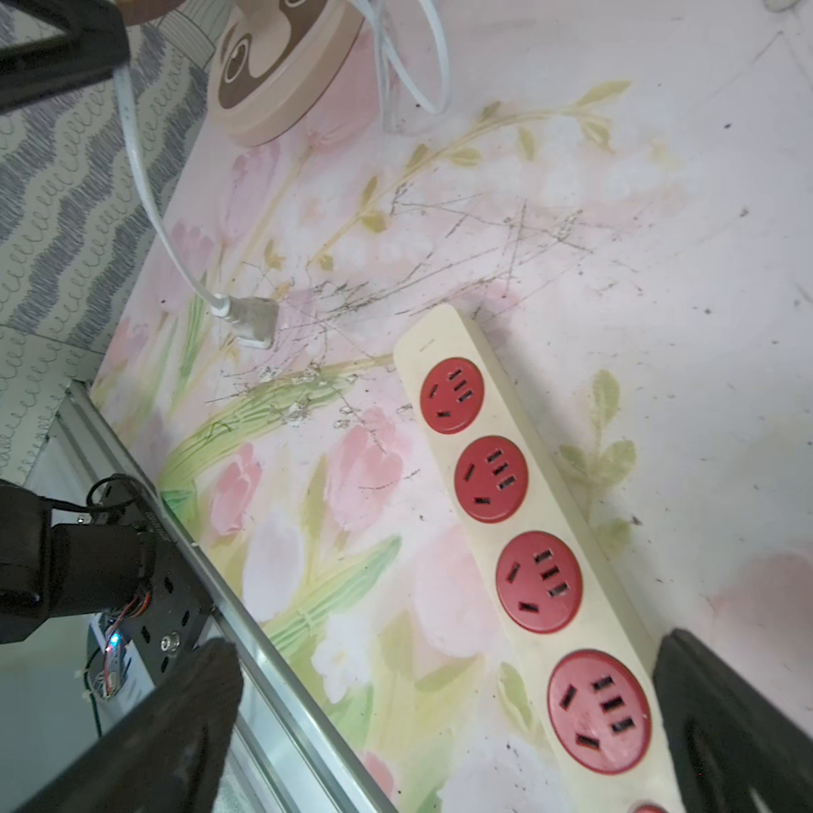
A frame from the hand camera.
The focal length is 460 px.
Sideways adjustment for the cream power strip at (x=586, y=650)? 5.4 centimetres to the right
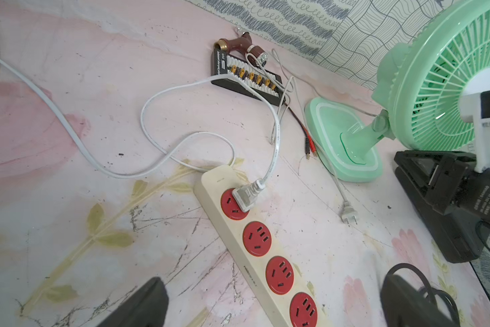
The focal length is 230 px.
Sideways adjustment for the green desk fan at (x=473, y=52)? 23.9 centimetres to the right
